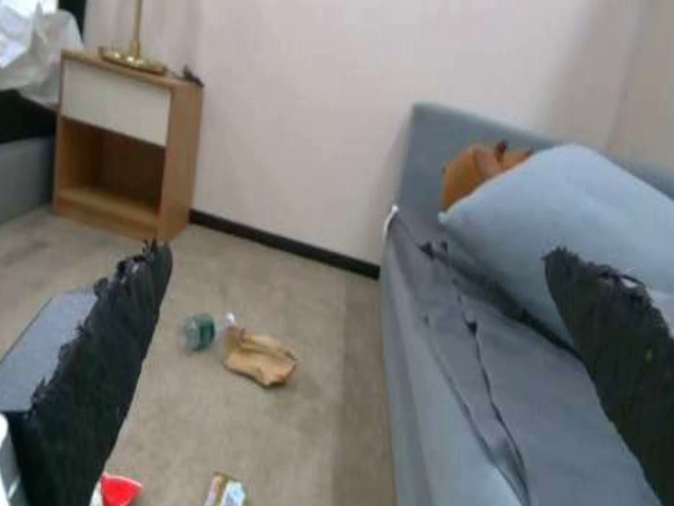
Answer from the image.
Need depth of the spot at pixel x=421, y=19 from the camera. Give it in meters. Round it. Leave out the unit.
1.78
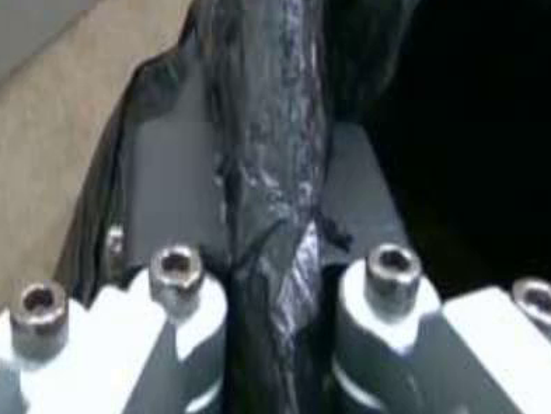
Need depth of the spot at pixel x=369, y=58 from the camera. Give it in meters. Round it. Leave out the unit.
0.16
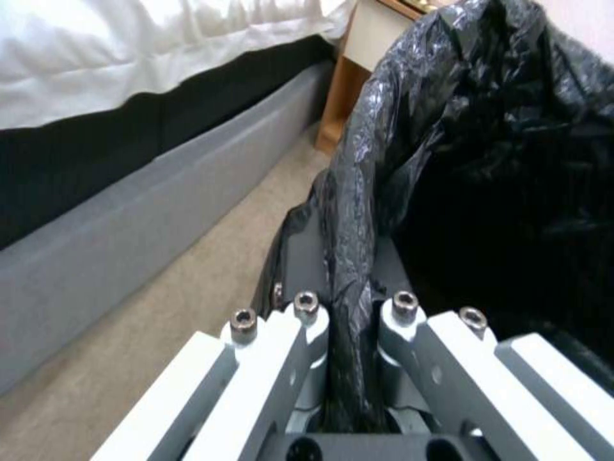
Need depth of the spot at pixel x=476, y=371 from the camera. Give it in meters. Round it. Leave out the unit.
0.07
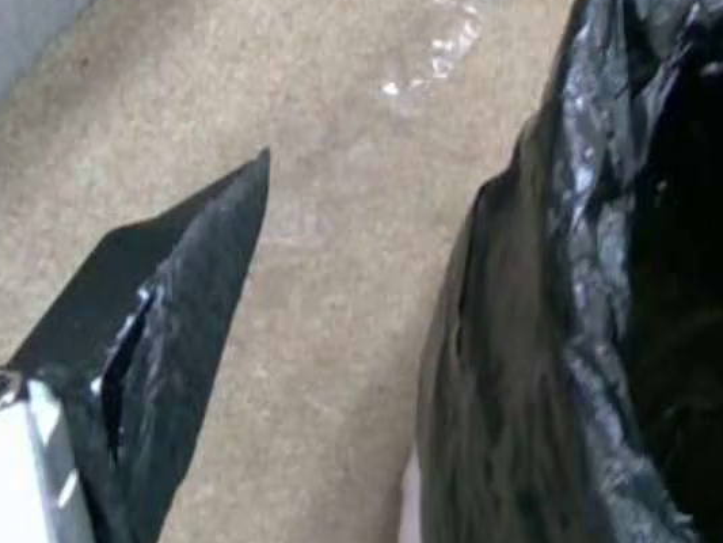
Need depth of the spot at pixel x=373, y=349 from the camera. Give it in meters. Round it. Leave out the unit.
0.43
